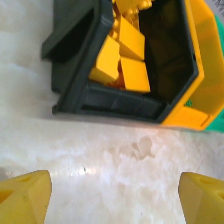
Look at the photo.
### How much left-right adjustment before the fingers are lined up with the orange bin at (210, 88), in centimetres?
Right by 14.0 cm.

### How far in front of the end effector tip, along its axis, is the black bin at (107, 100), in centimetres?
5.2 cm.

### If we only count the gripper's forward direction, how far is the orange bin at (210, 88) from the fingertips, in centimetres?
18.9 cm.

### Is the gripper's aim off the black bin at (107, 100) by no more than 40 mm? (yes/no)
Yes.

